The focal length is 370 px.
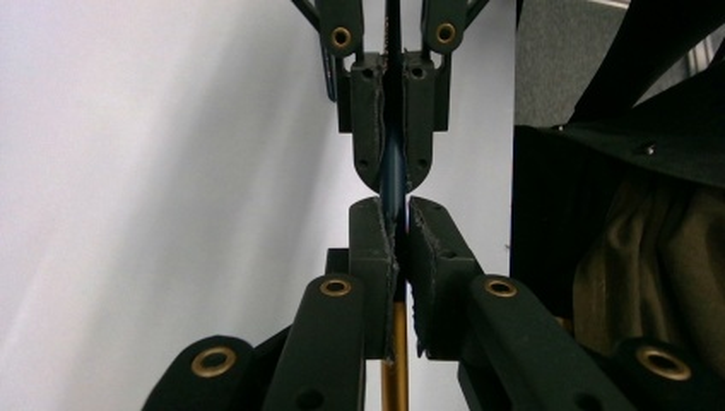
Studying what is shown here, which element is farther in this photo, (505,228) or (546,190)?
(546,190)

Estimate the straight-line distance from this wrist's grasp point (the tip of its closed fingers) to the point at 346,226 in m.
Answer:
0.10

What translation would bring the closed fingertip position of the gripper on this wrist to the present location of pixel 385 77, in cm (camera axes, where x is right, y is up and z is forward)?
(-0.3, 4.3, -1.0)

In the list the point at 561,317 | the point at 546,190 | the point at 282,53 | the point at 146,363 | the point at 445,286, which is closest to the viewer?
the point at 445,286

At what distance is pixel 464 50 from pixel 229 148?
17.3 centimetres

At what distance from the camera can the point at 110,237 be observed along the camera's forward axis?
0.660 ft

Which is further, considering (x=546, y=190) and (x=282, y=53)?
(x=546, y=190)

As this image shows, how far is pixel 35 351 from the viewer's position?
0.594 ft

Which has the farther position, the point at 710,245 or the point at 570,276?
the point at 570,276

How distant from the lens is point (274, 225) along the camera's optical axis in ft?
0.69

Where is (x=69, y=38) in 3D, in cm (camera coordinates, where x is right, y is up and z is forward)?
(-19.2, 11.0, 24.1)

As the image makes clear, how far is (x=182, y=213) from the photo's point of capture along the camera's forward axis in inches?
8.21

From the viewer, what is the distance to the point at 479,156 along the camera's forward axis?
23.4 centimetres

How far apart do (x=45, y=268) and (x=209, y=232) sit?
0.278ft

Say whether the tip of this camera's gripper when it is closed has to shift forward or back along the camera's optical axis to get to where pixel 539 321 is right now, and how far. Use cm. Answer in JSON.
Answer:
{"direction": "back", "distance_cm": 5.3}

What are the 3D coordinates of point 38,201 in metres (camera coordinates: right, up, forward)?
(-0.181, 0.003, 0.205)

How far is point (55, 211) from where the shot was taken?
0.668 feet

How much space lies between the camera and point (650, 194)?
29.6 centimetres

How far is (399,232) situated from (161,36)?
0.24 metres

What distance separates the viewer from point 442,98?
10.7 centimetres

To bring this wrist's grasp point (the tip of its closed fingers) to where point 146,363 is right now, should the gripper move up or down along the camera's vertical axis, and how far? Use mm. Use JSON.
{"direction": "down", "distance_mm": 71}

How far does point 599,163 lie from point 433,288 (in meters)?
0.33

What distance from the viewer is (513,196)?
1.095 ft

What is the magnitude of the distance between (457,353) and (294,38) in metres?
0.24

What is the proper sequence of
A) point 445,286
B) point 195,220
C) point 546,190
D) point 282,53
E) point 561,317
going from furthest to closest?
point 546,190, point 561,317, point 282,53, point 195,220, point 445,286

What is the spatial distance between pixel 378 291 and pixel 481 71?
0.23 m

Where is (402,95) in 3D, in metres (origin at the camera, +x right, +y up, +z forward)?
(0.011, 0.031, 0.104)
